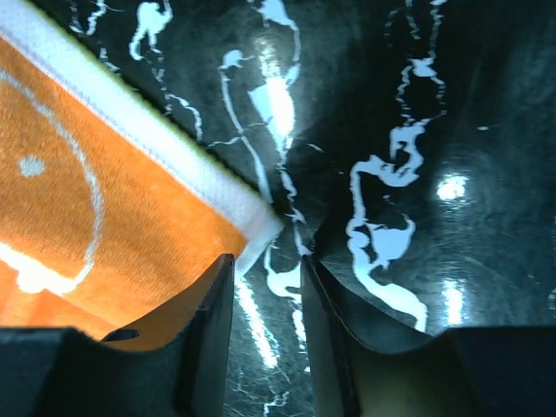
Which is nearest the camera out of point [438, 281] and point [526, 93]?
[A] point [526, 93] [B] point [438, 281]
A
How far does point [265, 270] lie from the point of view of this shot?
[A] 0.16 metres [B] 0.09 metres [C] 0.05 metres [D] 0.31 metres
A
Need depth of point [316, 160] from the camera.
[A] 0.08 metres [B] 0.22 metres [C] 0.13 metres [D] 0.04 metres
C
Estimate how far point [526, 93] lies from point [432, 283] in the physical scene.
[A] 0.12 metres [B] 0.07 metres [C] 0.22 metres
B
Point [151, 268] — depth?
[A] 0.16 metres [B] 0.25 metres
A
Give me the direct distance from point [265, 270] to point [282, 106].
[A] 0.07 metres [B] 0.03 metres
A
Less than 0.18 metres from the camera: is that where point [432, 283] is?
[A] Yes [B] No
A
